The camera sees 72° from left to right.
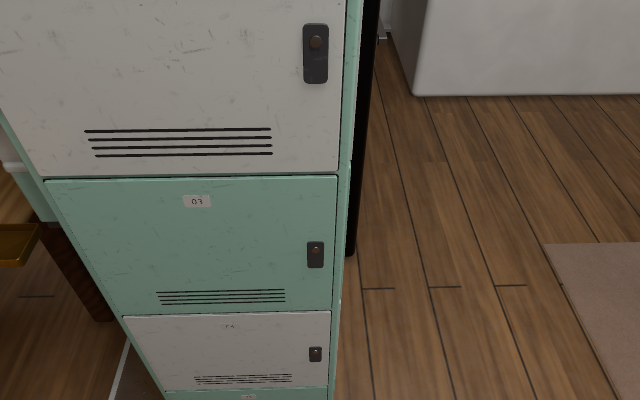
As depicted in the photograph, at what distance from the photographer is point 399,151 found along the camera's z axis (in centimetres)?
232.3

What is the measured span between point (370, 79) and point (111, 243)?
87.2 centimetres

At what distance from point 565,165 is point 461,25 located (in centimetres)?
91.4

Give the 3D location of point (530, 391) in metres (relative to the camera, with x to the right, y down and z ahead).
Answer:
(0.683, 0.622, 1.435)

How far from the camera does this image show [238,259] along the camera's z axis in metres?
0.628

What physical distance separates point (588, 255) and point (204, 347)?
1.674 meters

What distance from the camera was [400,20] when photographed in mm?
2948

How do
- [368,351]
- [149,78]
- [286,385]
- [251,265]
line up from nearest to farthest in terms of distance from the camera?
[149,78] → [251,265] → [286,385] → [368,351]

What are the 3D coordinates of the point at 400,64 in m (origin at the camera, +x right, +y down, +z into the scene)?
(0.547, -0.920, 3.001)

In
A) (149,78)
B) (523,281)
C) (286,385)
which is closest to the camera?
(149,78)

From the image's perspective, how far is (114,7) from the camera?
37.9cm

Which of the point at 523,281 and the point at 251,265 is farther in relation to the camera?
the point at 523,281

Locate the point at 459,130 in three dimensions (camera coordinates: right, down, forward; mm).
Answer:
(777, -387, 2462)

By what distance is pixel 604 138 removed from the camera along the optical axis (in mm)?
2420

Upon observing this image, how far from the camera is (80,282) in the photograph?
55.92 inches

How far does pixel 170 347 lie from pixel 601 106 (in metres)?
2.818

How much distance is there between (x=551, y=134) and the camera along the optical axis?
2443 millimetres

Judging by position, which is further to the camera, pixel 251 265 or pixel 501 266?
pixel 501 266

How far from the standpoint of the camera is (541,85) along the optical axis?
2.647m

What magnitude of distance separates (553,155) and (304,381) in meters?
1.968

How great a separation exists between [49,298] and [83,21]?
160.7 centimetres

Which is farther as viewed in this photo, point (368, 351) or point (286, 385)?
point (368, 351)

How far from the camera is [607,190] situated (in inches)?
83.55
